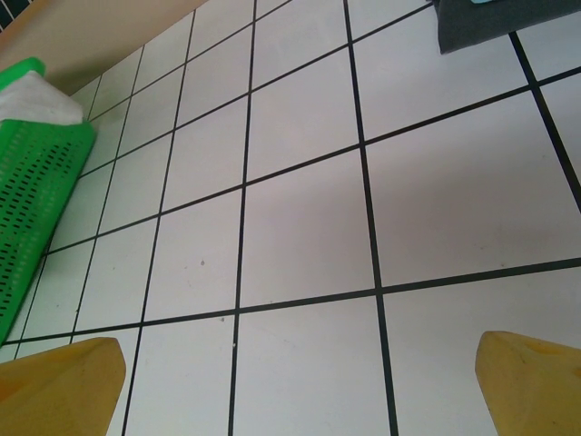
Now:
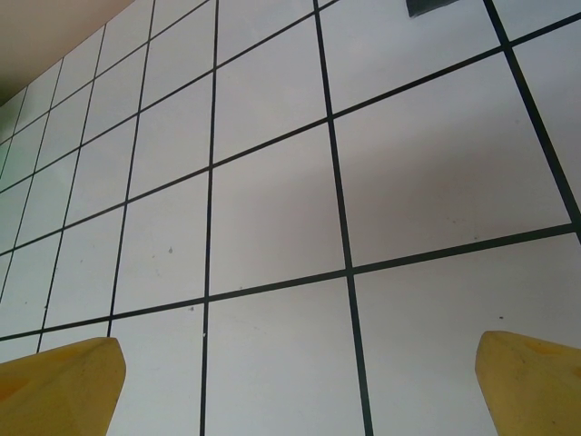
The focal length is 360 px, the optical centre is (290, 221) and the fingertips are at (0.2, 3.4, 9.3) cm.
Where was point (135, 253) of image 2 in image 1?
[168, 263]
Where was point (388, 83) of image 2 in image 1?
[418, 115]
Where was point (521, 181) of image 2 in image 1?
[547, 213]
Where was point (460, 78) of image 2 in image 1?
[488, 113]
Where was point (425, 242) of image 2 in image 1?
[452, 265]
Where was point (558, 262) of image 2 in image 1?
out of view
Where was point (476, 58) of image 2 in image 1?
[503, 95]
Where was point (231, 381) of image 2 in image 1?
[260, 391]
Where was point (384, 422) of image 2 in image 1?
out of view
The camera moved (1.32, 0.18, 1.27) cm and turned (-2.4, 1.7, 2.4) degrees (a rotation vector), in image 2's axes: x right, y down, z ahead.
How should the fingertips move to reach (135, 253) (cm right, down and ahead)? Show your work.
Same point in image 1: (168, 263)
Lens distortion: small
With the camera's turn undone = (168, 263) rotated by (2.4, -1.7, -2.4) degrees = (158, 253)
Disparity in x = 158 − 135 = 23 px
Pixels from centre = 158 − 290 = -132 px
Depth = (focal length × move right − pixels from centre × move ahead) / disparity = (360 × 1.32 − (-132) × 1.27) / 23 = (475.2 − (-167.64)) / 23 = 642.84 / 23 = 27.9 cm
Right of the camera = (x − centre x) × depth / focal length = (135 − 290) × 27.9 / 360 = -12.0 cm
Down from the camera = (y − centre y) × depth / focal length = (253 − 221) × 27.9 / 360 = 2.5 cm
From the fingertips = (right, down, depth) − fingertips = (-12.0, 2.5, 27.9) − (0.2, 3.4, 9.3) = (-12.2, -0.9, 18.6) cm
Between the fingers? no
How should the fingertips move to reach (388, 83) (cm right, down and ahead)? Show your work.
Same point in image 1: (418, 115)
Lens distortion: small
With the camera's turn undone = (418, 115) rotated by (2.4, -1.7, -2.4) degrees = (403, 94)
Disparity in x = 403 − 388 = 15 px
Pixels from centre = 403 − 290 = 113 px
Depth = (focal length × move right − pixels from centre × move ahead) / disparity = (360 × 1.32 − 113 × 1.27) / 15 = (475.2 − 143.51) / 15 = 331.69 / 15 = 22.1 cm
Right of the camera ≈ 6.1 cm
Down from the camera ≈ -8.6 cm
From the fingertips = (right, down, depth) − fingertips = (6.1, -8.6, 22.1) − (0.2, 3.4, 9.3) = (5.9, -12.0, 12.8) cm
Between the fingers? no
